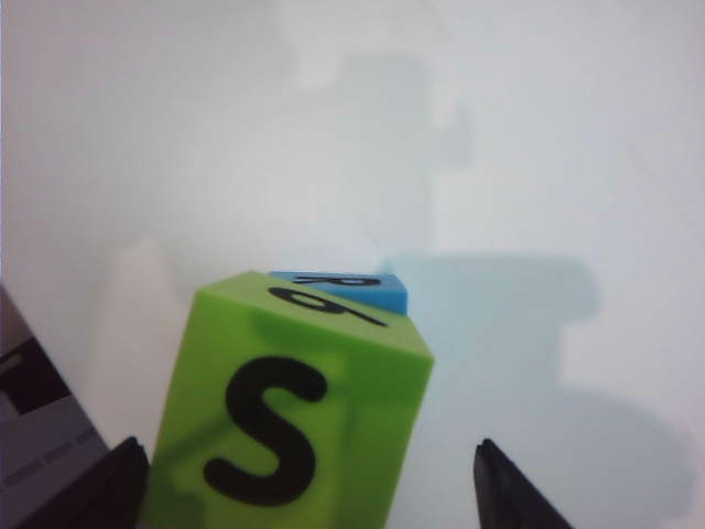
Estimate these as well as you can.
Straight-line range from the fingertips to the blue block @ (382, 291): 2.9 in.
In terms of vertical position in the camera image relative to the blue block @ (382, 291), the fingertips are further down.
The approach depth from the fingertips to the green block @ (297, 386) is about 0.5 in.
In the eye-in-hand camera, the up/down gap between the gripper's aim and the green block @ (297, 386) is 0.2 in up.
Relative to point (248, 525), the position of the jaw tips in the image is higher.
